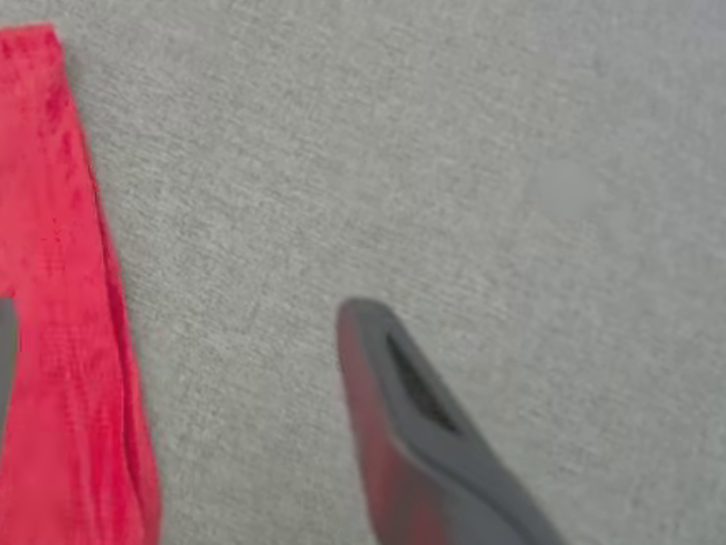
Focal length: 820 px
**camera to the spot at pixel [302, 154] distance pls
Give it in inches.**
11 inches

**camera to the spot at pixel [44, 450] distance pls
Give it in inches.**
8 inches

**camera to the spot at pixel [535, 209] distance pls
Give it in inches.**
12 inches

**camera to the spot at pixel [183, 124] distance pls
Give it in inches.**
10 inches

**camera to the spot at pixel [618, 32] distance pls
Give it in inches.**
13 inches

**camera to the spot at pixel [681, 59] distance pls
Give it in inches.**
13 inches

